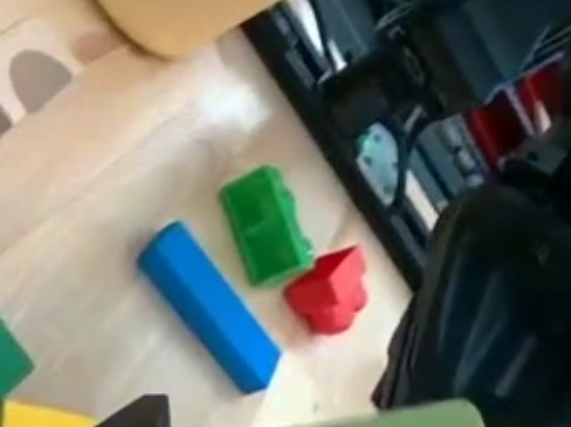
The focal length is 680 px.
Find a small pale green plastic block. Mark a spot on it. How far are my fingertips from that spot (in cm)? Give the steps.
Where the fingertips would meet: at (304, 415), depth ≈ 10.9 cm
Small pale green plastic block: at (259, 207), depth ≈ 38.7 cm
Forward = object depth - fingertip depth = 38.7 - 10.9 = 27.8 cm
Right of the fingertips ≈ 0.1 cm
Down from the fingertips ≈ -7.2 cm
Straight-line distance = √(forward² + right² + down²) = √(27.8² + 0.1² + (-7.2)²) = 28.7 cm
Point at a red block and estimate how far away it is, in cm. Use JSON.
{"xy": [328, 294], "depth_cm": 40.1}
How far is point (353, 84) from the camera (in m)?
0.517
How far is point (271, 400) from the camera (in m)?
0.362
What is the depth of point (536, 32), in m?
0.450
